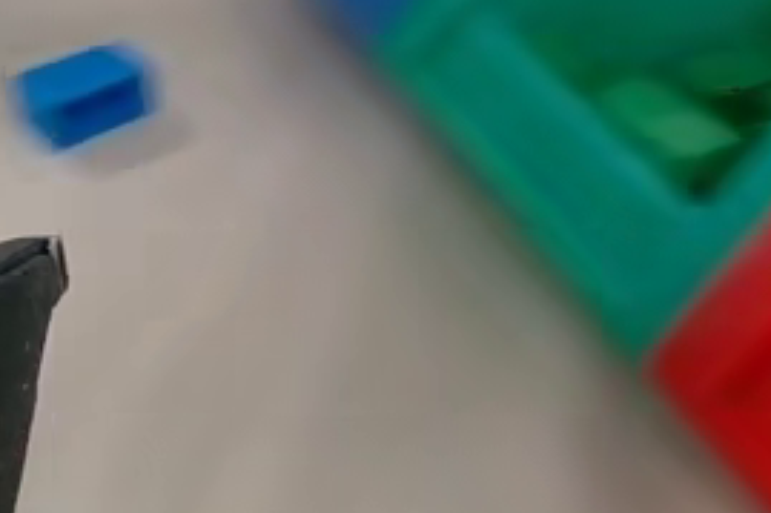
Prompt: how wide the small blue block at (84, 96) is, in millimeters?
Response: 22 mm

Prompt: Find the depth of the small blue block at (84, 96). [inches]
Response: 11.6 in

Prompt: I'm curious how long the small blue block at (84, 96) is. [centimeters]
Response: 3.4 cm

